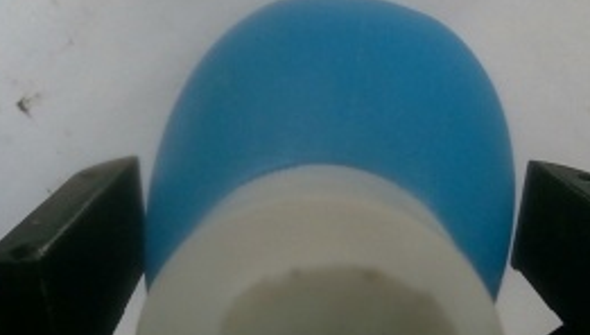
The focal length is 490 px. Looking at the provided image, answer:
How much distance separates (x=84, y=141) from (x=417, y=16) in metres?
0.16

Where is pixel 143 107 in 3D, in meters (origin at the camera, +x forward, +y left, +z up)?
(0.227, 0.071, 0.028)

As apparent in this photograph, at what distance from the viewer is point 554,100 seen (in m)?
0.22

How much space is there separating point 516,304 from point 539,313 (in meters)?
0.01

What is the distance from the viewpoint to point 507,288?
23.8 centimetres

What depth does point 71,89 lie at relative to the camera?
228mm

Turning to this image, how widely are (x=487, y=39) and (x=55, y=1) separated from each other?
0.631 ft

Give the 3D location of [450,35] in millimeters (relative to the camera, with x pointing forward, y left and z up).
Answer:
(210, -66, 56)

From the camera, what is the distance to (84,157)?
23.5 cm

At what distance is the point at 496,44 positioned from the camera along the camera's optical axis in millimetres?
212

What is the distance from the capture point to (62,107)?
0.23 meters

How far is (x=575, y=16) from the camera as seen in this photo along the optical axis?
0.680ft

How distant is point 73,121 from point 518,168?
0.21m

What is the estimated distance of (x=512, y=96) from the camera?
0.22m
